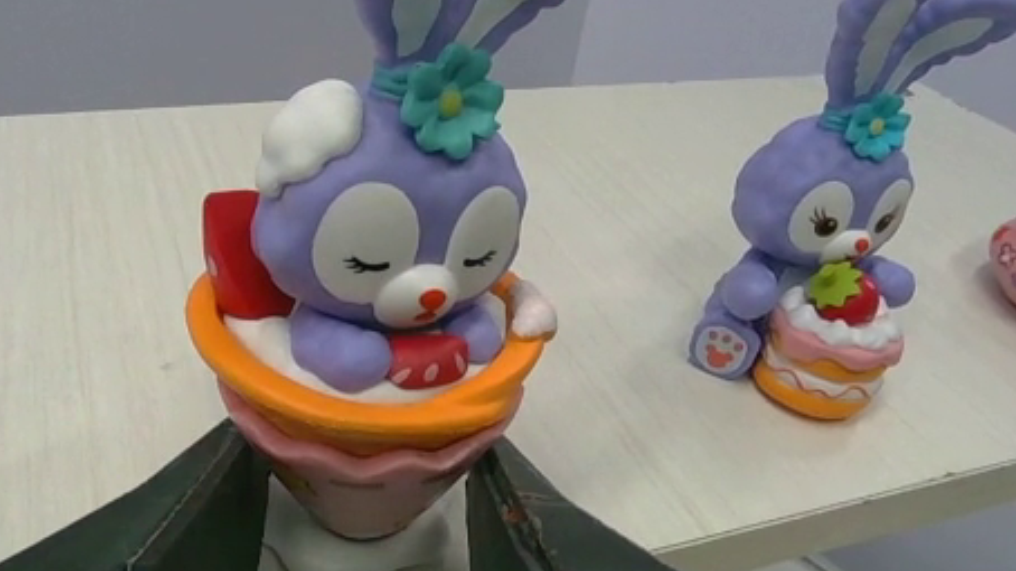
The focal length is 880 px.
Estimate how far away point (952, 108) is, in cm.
34.5
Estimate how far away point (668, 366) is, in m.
0.196
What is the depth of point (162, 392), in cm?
17.5
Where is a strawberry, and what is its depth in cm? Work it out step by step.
Location: (842, 292)
Opposite edges: (808, 293), (878, 293)
Size in the image = 878 - 808 = 70 px
Physical size ~ 1.3 cm
Depth = focal length * physical size / size in the image = 880 * 1.3 / 70 = 16.3 cm
